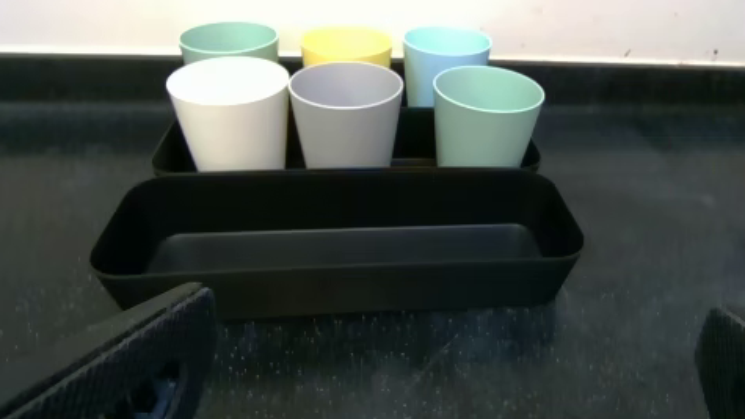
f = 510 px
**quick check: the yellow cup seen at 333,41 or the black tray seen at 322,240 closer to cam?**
black tray

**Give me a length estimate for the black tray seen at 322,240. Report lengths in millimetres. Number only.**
260

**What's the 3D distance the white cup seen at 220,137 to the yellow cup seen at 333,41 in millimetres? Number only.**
136

